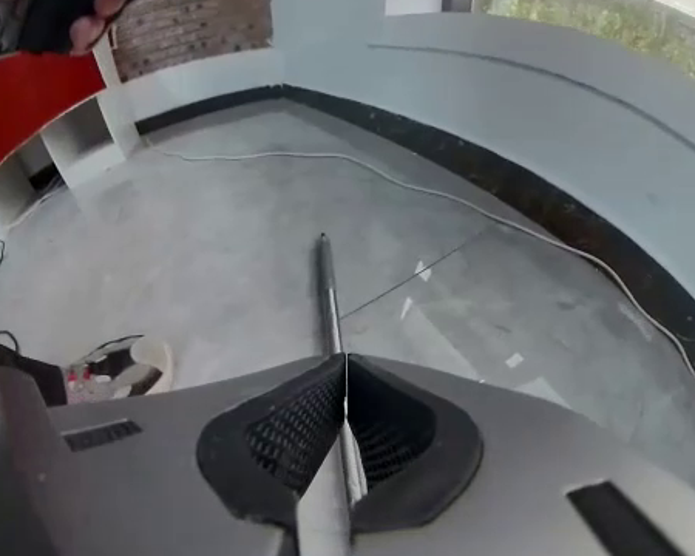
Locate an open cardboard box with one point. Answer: I'd need a view that shows the open cardboard box, and this one doesn't.
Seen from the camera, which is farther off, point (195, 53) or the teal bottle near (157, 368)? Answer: I'd need a view that shows the teal bottle, and this one doesn't.
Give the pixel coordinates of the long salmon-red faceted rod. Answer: I can't tell, because I don't see any long salmon-red faceted rod.
